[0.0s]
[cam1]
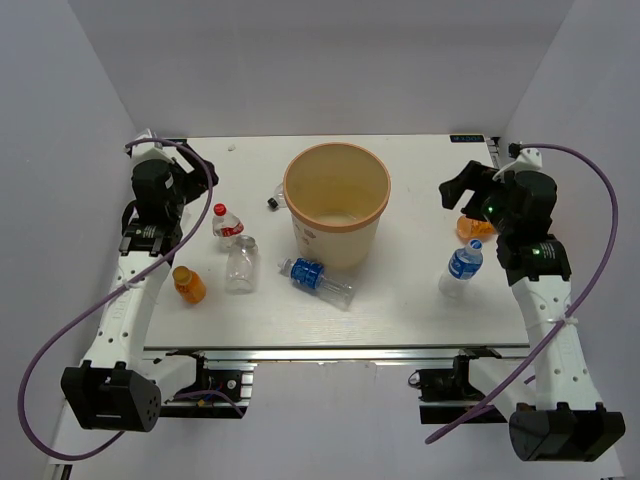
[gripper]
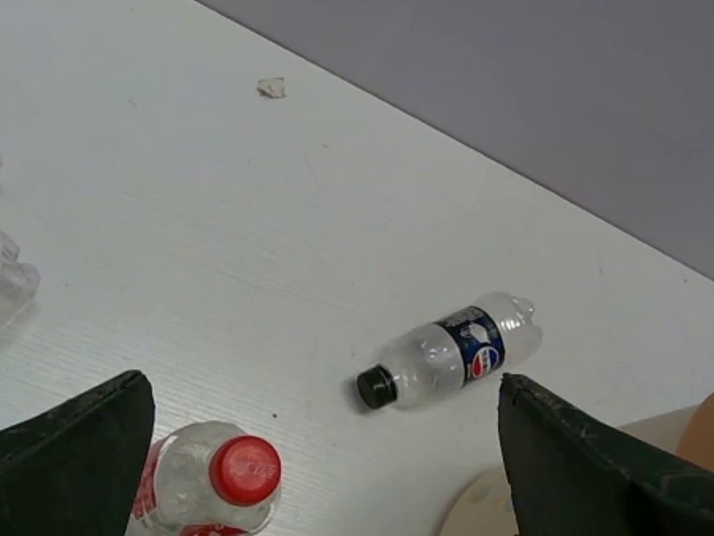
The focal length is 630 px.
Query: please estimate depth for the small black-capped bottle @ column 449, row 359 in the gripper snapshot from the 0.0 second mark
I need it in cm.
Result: The depth at the small black-capped bottle @ column 449, row 359 in the gripper snapshot from the 0.0 second mark is 46.2 cm.
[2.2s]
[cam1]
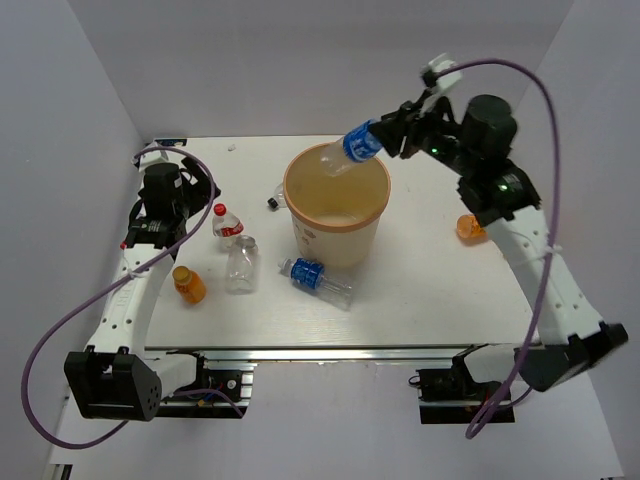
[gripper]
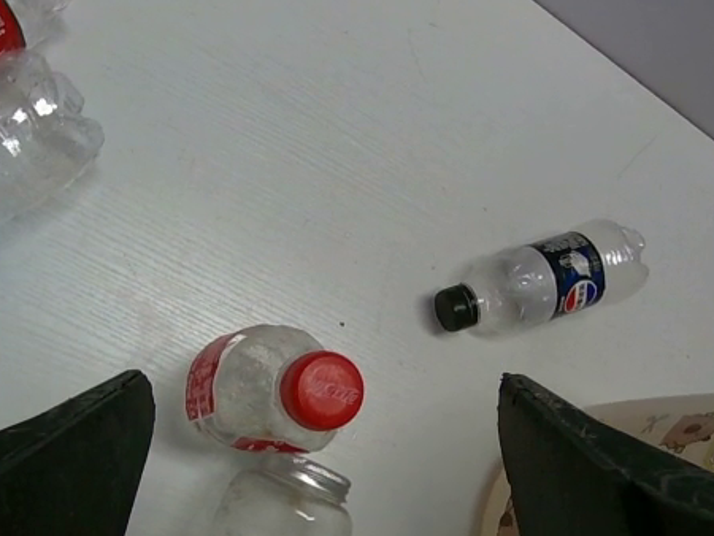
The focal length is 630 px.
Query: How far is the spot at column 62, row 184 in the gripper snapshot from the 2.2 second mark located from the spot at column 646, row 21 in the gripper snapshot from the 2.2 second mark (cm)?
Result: The distance separating the spot at column 62, row 184 in the gripper snapshot from the 2.2 second mark and the spot at column 646, row 21 in the gripper snapshot from the 2.2 second mark is roughly 45.9 cm.
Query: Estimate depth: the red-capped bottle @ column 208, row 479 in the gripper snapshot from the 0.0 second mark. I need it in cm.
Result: The red-capped bottle @ column 208, row 479 in the gripper snapshot from the 0.0 second mark sits 27.2 cm from the camera.
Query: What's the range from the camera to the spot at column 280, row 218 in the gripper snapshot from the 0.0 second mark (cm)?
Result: The camera is separated from the spot at column 280, row 218 in the gripper snapshot from the 0.0 second mark by 50.8 cm.
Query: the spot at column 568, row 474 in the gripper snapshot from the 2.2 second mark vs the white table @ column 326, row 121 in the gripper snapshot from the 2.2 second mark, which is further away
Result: Looking at the spot at column 568, row 474 in the gripper snapshot from the 2.2 second mark and the white table @ column 326, row 121 in the gripper snapshot from the 2.2 second mark, the one further back is the white table @ column 326, row 121 in the gripper snapshot from the 2.2 second mark.
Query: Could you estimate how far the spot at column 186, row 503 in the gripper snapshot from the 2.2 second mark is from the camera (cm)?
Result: The spot at column 186, row 503 in the gripper snapshot from the 2.2 second mark sits 34.4 cm from the camera.
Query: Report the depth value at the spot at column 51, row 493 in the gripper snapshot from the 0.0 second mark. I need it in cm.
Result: Relative to the camera, the spot at column 51, row 493 in the gripper snapshot from the 0.0 second mark sits at a depth of 9.6 cm.
